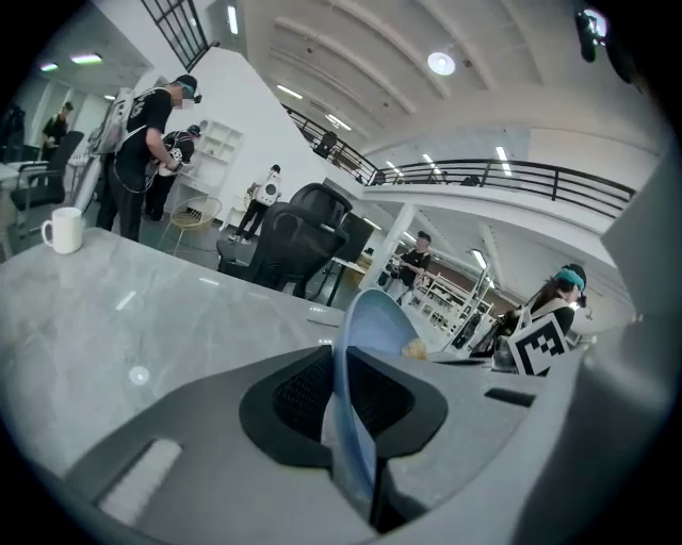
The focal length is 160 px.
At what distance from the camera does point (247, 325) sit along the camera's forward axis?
33.4 centimetres

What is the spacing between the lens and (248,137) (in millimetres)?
2284

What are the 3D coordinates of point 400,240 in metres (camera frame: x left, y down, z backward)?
(-1.429, -0.638, -3.595)

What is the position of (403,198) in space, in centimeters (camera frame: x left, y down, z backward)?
(-156.0, -167.5, -357.3)

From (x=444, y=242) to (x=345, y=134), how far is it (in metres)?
5.090

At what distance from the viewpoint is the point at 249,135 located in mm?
2275

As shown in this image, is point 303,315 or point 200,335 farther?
point 303,315

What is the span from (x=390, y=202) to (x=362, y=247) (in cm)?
299.1

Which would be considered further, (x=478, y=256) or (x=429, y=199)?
(x=478, y=256)

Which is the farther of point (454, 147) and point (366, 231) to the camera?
point (454, 147)

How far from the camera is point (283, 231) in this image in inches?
26.10

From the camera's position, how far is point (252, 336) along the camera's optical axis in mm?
312

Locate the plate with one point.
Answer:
[372, 319]

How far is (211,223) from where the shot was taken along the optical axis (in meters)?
2.574

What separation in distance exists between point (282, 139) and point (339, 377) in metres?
3.779

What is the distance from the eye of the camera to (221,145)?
2.113 metres

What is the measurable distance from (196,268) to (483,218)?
335.6cm

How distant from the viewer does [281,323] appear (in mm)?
408
